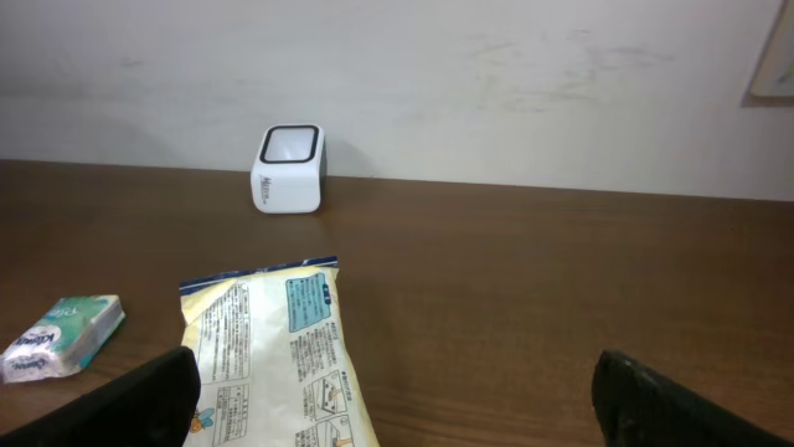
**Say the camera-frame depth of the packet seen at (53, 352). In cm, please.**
28.6 centimetres, roughly.

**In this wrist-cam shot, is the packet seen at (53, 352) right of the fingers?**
no

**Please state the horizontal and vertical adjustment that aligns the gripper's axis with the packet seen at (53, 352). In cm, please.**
Move the gripper 24.5 centimetres left and 13.3 centimetres down.

